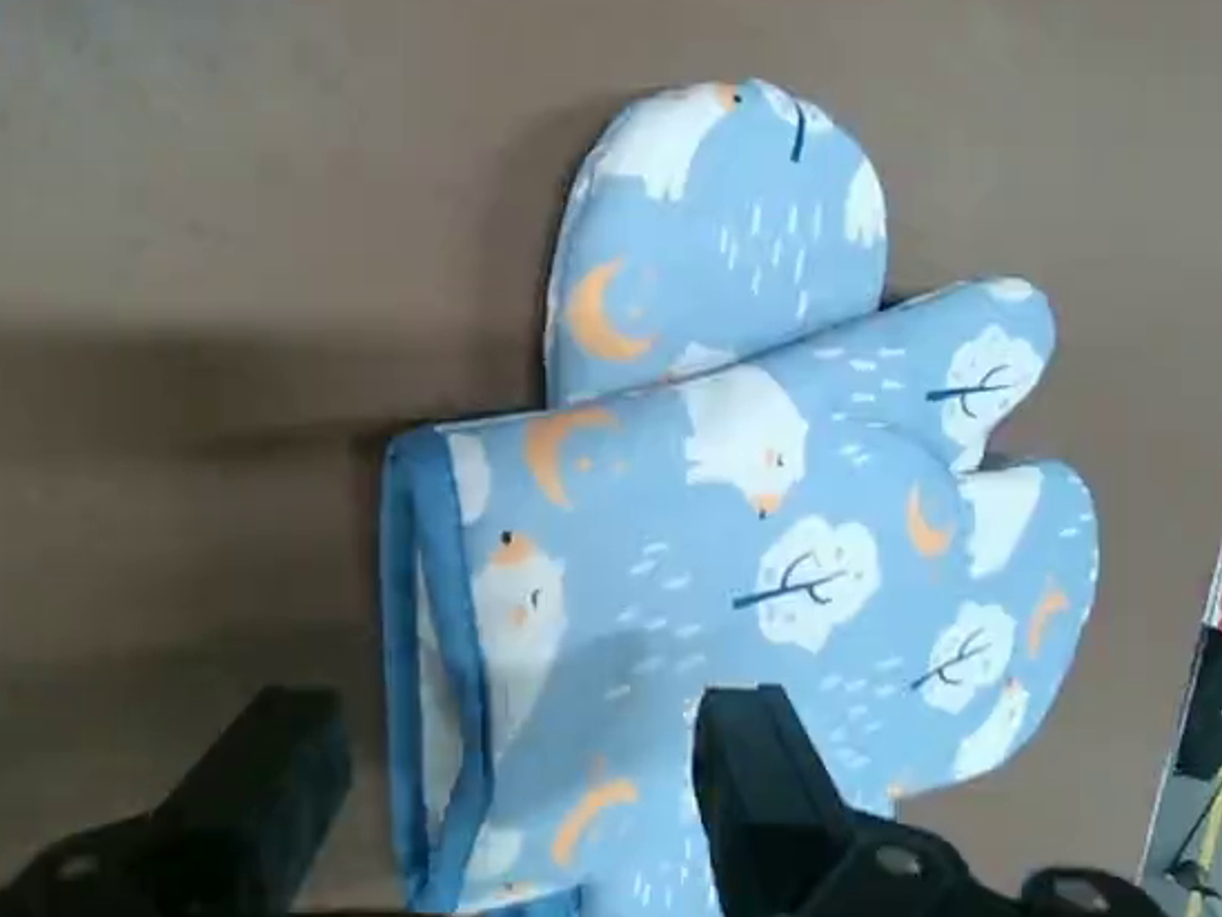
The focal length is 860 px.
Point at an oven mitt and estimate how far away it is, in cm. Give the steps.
Position in the image: (722, 225)
Endpoints: (662, 95), (731, 360)
Span in the image = √((731 − 662)² + (360 − 95)²) = 274 px
True span ≈ 6.8 cm
Depth = focal length × true span ÷ span in the image = 860 × 6.8 ÷ 274 = 21.3 cm
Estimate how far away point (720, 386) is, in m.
0.22
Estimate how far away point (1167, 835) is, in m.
2.05
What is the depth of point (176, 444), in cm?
18.9
